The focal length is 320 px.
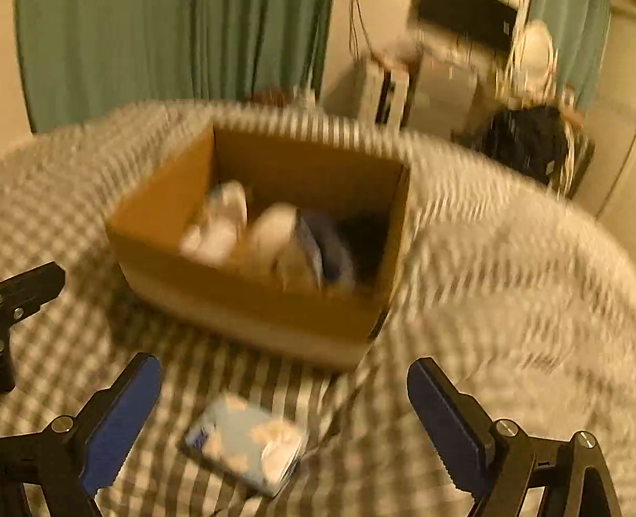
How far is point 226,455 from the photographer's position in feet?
0.581

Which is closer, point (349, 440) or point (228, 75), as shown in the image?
point (349, 440)

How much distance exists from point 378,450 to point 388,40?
7.567 feet

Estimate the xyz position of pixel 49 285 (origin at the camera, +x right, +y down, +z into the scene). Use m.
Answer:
(-0.122, 0.012, 0.111)

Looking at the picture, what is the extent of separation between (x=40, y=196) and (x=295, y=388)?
308 millimetres

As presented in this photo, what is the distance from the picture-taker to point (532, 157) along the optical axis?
3.650ft

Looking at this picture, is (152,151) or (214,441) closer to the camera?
(214,441)

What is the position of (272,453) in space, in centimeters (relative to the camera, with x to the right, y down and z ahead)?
(-2.7, 12.6, 18.2)

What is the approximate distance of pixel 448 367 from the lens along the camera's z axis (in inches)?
8.38

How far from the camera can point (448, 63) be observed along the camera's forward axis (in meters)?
1.568

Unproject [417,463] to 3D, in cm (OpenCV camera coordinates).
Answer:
(5.7, 10.9, 14.5)

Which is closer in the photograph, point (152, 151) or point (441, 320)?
point (441, 320)

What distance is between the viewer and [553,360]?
244mm

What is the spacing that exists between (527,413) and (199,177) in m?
0.364

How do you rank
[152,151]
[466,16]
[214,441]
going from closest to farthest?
[214,441], [152,151], [466,16]

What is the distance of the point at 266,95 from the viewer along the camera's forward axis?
2.066 m

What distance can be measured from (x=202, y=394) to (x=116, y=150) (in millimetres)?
311

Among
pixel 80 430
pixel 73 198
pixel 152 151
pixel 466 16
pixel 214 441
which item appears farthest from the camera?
pixel 466 16

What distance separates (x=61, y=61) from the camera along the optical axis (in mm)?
660

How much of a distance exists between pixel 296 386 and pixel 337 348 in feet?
0.181

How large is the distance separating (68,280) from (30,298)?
0.534 ft

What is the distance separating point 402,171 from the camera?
0.305 meters

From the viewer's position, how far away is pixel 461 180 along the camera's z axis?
0.488 m
